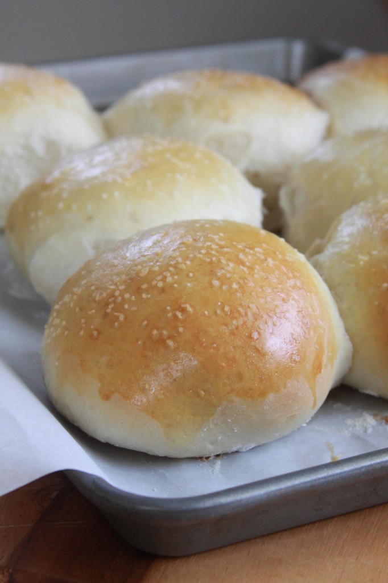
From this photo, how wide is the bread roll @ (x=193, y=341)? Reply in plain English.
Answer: About 0.116 metres.
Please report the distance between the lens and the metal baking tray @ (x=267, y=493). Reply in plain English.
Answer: 0.365 metres.
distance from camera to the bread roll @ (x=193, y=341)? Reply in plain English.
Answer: Looks like 0.400 metres.
